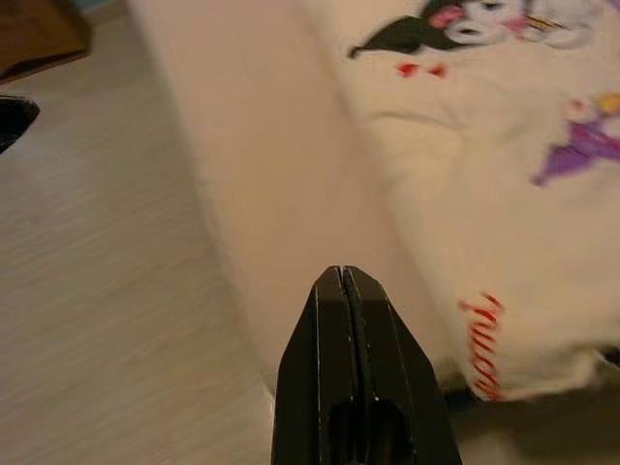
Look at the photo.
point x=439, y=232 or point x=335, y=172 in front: point x=439, y=232
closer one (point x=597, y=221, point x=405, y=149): point x=597, y=221
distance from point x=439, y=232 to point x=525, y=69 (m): 0.192
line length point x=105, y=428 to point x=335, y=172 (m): 0.747
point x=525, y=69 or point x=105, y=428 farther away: point x=105, y=428
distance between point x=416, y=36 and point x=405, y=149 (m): 0.153
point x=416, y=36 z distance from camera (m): 0.444
